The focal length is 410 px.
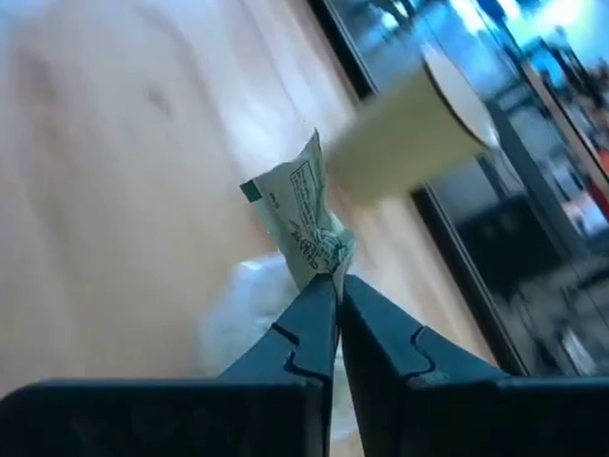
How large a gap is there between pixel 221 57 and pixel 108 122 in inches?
5.42

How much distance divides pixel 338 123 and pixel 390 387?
381 millimetres

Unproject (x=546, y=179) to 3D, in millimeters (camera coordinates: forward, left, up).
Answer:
(2490, -1475, 298)

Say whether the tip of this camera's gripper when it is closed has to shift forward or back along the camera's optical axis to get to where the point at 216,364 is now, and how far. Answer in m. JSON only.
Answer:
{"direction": "forward", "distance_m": 0.093}

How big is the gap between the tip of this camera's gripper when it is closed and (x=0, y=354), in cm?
13.6

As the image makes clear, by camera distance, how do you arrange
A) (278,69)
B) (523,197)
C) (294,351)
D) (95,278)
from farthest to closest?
(523,197) > (278,69) > (95,278) > (294,351)

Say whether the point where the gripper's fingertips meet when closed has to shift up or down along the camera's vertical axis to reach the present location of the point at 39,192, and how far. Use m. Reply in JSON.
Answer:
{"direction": "up", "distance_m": 0.034}

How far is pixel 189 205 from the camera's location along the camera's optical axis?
0.809 ft

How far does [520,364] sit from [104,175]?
1.376ft

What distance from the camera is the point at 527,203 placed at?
242.6 cm

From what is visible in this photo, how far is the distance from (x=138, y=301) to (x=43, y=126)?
0.332 ft

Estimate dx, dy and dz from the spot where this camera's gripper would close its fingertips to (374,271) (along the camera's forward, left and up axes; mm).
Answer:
(238, -48, -18)

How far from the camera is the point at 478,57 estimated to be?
3218 mm

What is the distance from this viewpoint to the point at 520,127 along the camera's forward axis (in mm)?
2794

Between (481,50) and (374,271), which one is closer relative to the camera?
(374,271)

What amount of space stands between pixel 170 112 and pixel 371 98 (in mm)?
275

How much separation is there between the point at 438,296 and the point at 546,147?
2.835 m

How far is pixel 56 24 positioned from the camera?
0.240 metres

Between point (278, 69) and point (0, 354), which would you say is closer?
point (0, 354)

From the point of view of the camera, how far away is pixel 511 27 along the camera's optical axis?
3.196 meters

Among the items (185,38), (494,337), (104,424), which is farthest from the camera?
(494,337)

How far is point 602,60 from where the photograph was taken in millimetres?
2900

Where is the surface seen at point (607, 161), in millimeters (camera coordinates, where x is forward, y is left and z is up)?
(2731, -2035, 448)

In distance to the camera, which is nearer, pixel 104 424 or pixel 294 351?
pixel 104 424

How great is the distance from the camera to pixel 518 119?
279.8 cm

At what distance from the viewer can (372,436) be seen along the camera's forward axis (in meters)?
0.079

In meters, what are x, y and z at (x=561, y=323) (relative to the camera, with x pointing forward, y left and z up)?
(3.023, -1.902, -0.699)
